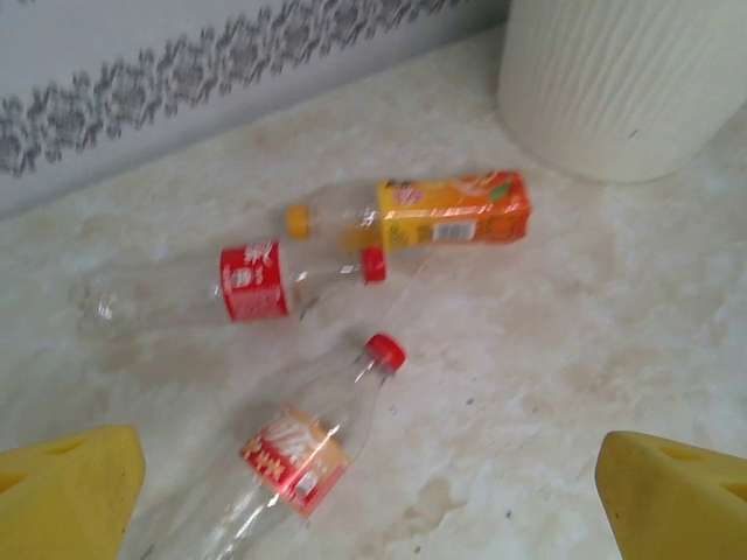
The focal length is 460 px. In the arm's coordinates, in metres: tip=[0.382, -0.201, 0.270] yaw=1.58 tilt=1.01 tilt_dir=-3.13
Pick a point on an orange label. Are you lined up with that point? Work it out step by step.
Orange label: at (294, 455)
Spot straight below the gripper: (368, 532)
Gap right in the image ≈ -0.046 m
Gap up in the image ≈ 0.038 m
Image right, in the arm's axes = (cos(yaw), sin(yaw)) = (cos(1.58), sin(1.58)) = (-0.009, 1.000)
Image up, in the arm's axes = (-sin(yaw), cos(yaw)) = (-1.000, -0.009)
Move = gap right * image right + gap up * image up = -0.046 * (-0.009, 1.000) + 0.038 * (-1.000, -0.009) = (-0.038, -0.046) m
New position = tip + move = (0.382, -0.201) + (-0.038, -0.046) = (0.344, -0.247) m
Distance to move = sqrt((-0.038)^2 + (-0.046)^2) = 0.060 m
Lined up (within 0.02 m)? 0.060 >= 0.02, so no
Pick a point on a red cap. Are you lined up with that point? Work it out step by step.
Red cap: at (382, 347)
Spot straight below the gripper: (368, 532)
Gap right in the image ≈ 0.009 m
Gap up in the image ≈ 0.116 m
Image right, in the arm's axes = (cos(yaw), sin(yaw)) = (cos(1.58), sin(1.58)) = (-0.009, 1.000)
Image up, in the arm's axes = (-sin(yaw), cos(yaw)) = (-1.000, -0.009)
Move = gap right * image right + gap up * image up = 0.009 * (-0.009, 1.000) + 0.116 * (-1.000, -0.009) = (-0.116, 0.008) m
New position = tip + move = (0.382, -0.201) + (-0.116, 0.008) = (0.266, -0.193) m
Distance to move = sqrt((-0.116)^2 + 0.008^2) = 0.116 m
Lined up (within 0.02 m)? 0.116 >= 0.02, so no
